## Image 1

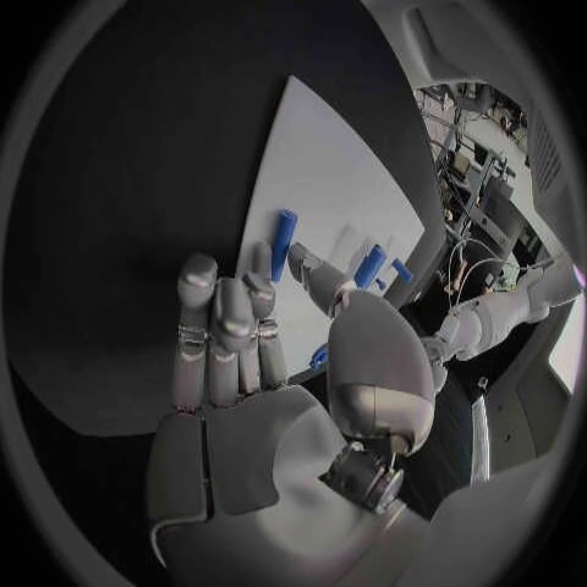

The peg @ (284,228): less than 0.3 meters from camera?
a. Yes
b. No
a
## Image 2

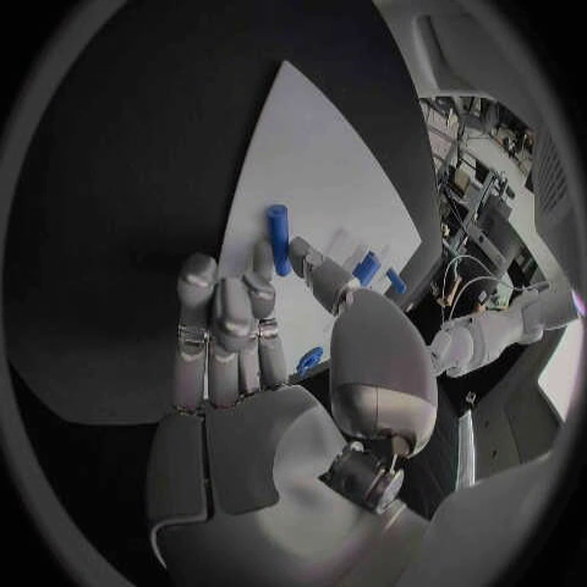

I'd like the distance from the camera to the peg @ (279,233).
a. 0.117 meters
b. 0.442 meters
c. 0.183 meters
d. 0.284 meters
a
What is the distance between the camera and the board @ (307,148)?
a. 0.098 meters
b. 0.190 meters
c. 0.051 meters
a
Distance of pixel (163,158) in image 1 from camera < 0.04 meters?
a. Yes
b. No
b
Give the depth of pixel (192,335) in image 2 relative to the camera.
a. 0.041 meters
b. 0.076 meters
b
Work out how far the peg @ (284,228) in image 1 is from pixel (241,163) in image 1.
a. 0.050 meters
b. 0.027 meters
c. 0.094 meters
a
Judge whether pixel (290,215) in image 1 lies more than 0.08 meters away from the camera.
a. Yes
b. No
a
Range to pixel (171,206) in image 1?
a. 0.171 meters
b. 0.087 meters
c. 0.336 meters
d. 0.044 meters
b
